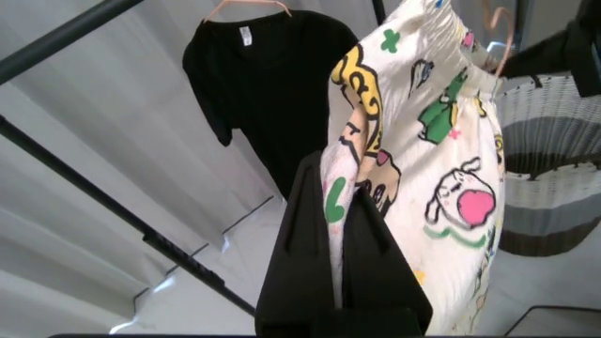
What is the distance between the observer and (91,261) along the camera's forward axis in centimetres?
137.7

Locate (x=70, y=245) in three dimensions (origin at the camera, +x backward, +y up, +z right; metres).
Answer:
(-1.296, -0.320, -0.981)

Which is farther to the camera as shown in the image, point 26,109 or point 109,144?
point 109,144

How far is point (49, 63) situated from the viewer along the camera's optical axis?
959mm

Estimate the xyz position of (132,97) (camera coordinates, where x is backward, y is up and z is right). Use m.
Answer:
(-1.110, 0.271, -0.610)

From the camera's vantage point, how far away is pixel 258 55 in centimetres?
57.2

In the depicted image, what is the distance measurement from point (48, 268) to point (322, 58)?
1447mm

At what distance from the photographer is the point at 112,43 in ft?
3.272

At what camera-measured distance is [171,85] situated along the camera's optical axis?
1.149 m

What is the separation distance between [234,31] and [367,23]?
3.394 ft

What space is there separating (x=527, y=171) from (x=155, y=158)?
142.5 cm

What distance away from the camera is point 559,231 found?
863 mm

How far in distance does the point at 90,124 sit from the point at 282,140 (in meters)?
0.790

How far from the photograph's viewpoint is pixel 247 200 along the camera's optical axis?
5.324 ft

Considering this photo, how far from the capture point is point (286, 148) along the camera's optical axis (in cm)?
77.4

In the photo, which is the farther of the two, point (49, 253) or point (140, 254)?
point (140, 254)

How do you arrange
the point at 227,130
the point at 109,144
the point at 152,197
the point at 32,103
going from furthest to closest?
1. the point at 152,197
2. the point at 109,144
3. the point at 32,103
4. the point at 227,130

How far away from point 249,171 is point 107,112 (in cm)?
65.2

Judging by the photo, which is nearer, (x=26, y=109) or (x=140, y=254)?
(x=26, y=109)

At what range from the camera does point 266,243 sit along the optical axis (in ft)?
4.883

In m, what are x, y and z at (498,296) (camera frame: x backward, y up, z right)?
(-0.966, -0.400, 0.635)

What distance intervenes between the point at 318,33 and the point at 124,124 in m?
0.955

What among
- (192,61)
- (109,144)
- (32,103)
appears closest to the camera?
(192,61)
